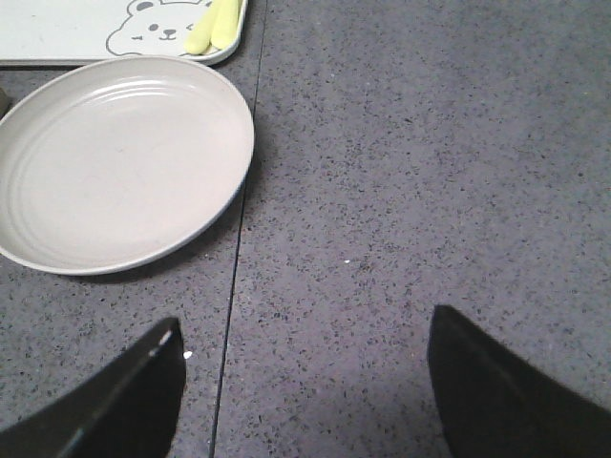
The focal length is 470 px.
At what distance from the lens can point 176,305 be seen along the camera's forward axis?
0.950 ft

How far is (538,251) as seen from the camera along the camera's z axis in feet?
0.952

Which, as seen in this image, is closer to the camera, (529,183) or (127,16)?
(529,183)

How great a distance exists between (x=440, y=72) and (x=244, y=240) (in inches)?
8.58

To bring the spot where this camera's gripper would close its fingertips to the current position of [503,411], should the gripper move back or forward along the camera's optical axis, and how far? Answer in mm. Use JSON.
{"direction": "back", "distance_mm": 39}

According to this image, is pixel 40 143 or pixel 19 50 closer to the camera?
pixel 40 143

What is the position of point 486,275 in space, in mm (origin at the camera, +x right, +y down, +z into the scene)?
(107, 34, 284)

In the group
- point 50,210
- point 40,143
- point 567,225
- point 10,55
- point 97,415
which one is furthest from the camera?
point 10,55

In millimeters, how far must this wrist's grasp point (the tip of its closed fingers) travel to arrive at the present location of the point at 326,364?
152

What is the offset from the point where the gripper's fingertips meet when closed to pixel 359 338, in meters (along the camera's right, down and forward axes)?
(0.028, 0.036, 0.150)

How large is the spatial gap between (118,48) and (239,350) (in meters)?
0.322

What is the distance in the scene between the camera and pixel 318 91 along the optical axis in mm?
390

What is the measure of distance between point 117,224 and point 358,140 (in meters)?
0.184

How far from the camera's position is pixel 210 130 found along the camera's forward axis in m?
0.367

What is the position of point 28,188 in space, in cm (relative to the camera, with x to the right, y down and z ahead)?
(-20.5, -2.2, 34.5)

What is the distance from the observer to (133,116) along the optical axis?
0.385 meters

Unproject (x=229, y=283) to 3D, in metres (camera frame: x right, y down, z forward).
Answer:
(-0.050, 0.041, 0.295)

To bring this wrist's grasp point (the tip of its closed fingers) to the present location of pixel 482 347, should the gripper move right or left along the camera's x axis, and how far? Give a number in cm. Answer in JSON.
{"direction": "right", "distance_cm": 3.3}

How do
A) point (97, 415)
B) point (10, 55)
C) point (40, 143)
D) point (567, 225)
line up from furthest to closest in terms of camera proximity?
point (10, 55), point (40, 143), point (567, 225), point (97, 415)

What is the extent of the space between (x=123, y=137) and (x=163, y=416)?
317 millimetres

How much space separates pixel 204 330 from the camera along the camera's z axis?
0.279 meters

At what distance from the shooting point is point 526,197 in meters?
0.314

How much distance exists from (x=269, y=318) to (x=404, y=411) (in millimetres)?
91

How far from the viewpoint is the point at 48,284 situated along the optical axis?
30.6cm

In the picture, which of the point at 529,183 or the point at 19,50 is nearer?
the point at 529,183

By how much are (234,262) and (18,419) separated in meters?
0.145

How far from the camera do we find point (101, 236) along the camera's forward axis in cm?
32.1
